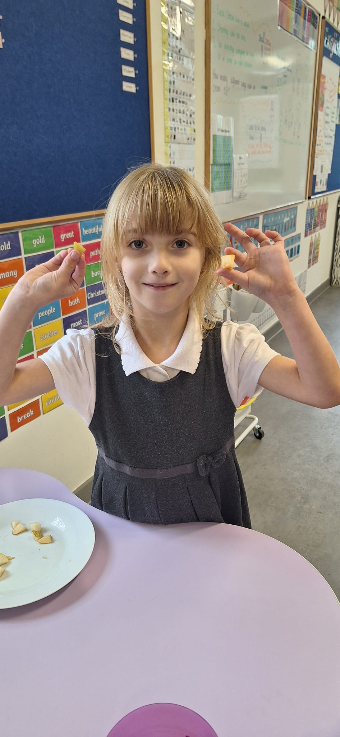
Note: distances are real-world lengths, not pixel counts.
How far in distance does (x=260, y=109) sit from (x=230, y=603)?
301cm

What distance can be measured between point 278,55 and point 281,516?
2871mm

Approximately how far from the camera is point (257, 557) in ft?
2.59

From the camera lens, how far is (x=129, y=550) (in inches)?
32.3

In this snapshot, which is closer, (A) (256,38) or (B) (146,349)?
(B) (146,349)

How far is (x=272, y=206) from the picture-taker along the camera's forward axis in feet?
11.2

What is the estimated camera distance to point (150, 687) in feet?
1.96

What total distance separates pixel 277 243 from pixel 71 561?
0.64 m

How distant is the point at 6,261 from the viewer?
136 cm

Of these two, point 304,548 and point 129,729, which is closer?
point 129,729

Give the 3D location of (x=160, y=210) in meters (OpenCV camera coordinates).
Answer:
(-0.02, -0.27, 0.84)

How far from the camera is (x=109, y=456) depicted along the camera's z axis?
1.01 m

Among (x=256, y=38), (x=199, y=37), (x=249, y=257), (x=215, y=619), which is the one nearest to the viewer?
(x=215, y=619)

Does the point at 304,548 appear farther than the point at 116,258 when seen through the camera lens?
Yes

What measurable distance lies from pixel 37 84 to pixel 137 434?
1047 millimetres

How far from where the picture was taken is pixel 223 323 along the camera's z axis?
1045 mm

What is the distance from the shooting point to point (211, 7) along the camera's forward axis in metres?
2.20

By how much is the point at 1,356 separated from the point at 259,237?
1.66 feet

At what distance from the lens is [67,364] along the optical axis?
3.16 feet

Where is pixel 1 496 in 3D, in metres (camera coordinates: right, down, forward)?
(-0.33, 0.25, 0.97)

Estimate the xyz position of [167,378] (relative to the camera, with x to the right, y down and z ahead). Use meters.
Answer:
(0.00, 0.02, 0.96)

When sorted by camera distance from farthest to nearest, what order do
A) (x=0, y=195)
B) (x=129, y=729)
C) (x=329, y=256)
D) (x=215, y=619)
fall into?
(x=329, y=256) > (x=0, y=195) > (x=215, y=619) > (x=129, y=729)

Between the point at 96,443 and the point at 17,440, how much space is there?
0.63m
